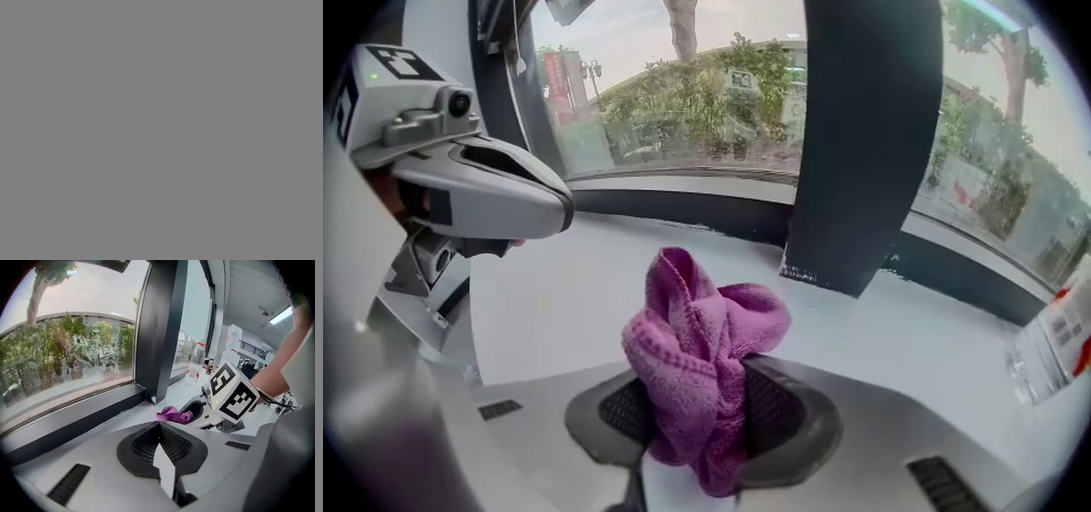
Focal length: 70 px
The cloth at [172, 415] is at a depth of 6.5 inches.
The spot at pixel [137, 371] is more remote from the camera than the spot at pixel [94, 427] by 5.0 inches.
Relative to the camera, the spot at pixel [177, 449] sits at a depth of 2.6 inches.
From the lens, the spot at pixel [151, 387] is about 9.6 inches away.
